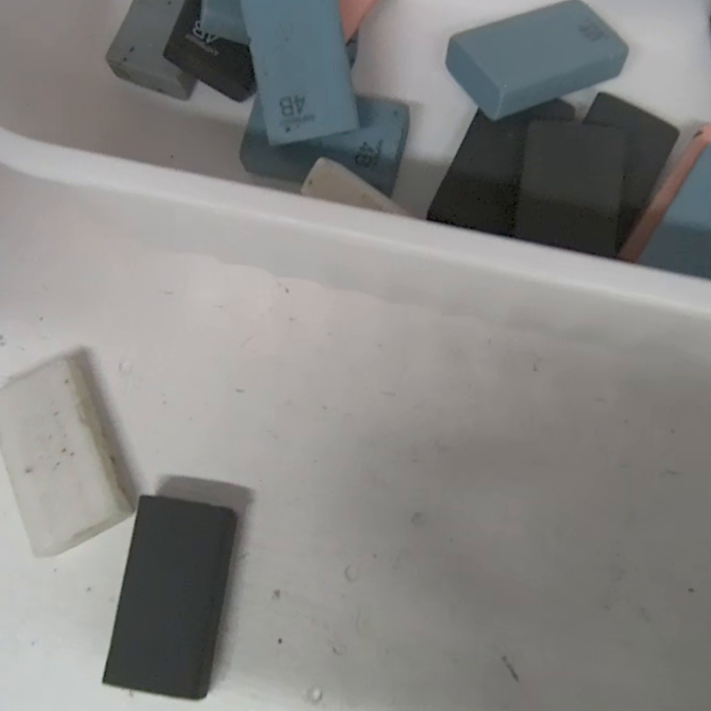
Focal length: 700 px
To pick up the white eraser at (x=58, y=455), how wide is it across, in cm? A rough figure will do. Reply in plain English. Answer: Best guess: 3 centimetres.
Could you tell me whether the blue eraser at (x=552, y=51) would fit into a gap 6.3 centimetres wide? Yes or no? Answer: Yes.
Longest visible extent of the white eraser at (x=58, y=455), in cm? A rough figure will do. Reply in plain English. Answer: Approximately 5 centimetres.
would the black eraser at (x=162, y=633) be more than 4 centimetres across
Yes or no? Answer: No.
